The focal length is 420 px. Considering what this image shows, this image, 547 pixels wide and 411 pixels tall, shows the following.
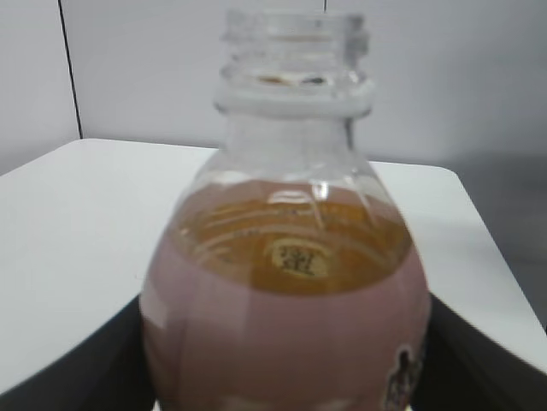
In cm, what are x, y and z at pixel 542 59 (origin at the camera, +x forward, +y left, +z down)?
(51.9, -32.9, -16.1)

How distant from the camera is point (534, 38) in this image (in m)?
0.512

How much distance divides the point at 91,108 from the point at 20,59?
0.400 ft

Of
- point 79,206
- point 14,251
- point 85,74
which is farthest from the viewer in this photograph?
point 85,74

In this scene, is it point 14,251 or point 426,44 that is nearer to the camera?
point 14,251

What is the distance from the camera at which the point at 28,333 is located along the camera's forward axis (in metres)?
0.296

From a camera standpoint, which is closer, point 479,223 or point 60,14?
point 479,223

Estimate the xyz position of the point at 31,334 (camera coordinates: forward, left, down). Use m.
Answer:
(0.295, 0.168, 0.099)

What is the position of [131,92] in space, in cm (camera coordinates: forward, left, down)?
(66.6, 22.4, -15.5)

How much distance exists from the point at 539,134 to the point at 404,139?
0.167m

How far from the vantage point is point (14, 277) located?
0.354 m

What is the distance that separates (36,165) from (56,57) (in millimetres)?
176

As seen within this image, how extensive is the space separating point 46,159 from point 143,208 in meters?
0.235

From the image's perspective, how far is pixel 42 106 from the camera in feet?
2.113

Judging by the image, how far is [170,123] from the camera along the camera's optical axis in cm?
68.1

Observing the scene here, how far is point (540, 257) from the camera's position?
62.0cm

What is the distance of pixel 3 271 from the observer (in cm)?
36.3

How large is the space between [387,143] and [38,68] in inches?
20.65

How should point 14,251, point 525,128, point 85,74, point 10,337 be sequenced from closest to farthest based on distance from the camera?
1. point 10,337
2. point 14,251
3. point 525,128
4. point 85,74

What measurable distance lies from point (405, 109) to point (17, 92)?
0.551 m

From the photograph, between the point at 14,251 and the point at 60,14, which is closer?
the point at 14,251

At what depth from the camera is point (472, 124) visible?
0.572m

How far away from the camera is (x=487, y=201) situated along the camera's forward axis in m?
0.611
